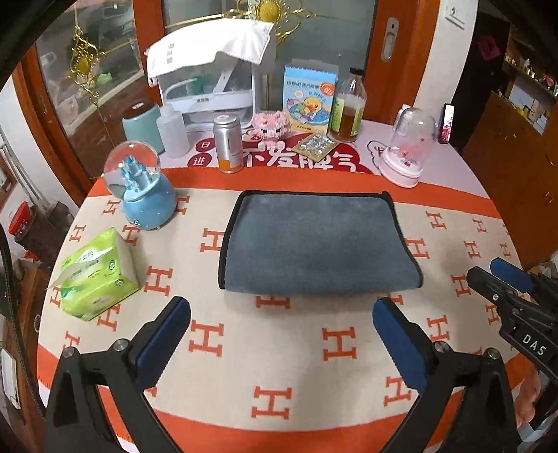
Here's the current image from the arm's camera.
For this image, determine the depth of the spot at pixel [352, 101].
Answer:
42.6cm
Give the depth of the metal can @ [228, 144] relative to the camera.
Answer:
37.8cm
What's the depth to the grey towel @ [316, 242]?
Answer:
32.3cm
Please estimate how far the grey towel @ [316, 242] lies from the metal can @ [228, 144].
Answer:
23.6cm
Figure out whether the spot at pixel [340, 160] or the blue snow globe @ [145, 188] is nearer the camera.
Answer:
the blue snow globe @ [145, 188]
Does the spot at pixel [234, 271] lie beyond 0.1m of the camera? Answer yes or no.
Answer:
yes
